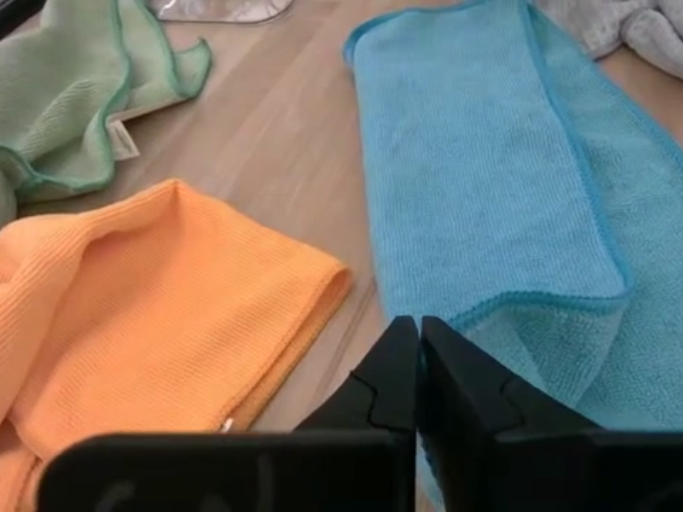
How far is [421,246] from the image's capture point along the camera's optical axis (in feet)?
0.75

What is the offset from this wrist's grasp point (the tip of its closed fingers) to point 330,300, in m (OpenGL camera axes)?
(-0.023, -0.002, -0.116)

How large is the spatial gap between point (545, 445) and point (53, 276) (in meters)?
0.23

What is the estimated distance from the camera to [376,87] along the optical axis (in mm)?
306

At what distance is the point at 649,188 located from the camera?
219 millimetres

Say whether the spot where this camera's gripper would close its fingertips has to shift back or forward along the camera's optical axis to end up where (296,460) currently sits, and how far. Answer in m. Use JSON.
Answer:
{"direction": "back", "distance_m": 0.073}

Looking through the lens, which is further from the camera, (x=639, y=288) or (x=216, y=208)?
(x=216, y=208)

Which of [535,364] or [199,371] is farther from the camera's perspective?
[199,371]

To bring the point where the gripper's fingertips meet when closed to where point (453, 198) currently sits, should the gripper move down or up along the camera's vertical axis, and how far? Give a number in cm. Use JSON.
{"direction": "up", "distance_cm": 5.1}

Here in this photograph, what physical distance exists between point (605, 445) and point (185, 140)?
335mm

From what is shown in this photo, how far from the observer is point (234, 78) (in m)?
0.36

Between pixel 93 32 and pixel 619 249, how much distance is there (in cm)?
45.2

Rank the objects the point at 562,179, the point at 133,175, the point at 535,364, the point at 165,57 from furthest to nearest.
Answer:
the point at 165,57 → the point at 133,175 → the point at 562,179 → the point at 535,364

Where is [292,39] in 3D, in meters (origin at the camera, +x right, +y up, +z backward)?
(-0.039, 0.175, -0.376)

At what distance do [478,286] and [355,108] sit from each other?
16.1 centimetres

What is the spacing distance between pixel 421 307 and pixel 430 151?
0.10 m

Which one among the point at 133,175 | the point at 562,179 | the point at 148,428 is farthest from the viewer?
the point at 133,175

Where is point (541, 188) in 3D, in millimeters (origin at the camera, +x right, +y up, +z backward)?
(105, 36, -234)

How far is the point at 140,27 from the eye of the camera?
42.9 centimetres

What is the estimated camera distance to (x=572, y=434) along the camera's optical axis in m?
0.04

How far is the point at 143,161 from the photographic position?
325 mm

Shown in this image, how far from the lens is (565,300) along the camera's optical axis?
0.622 feet

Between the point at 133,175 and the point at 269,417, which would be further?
the point at 133,175

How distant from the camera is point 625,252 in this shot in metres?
0.20

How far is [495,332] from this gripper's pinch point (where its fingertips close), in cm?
9.9

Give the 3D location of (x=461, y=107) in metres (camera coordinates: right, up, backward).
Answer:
(0.075, 0.093, -0.283)

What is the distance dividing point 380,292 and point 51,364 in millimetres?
160
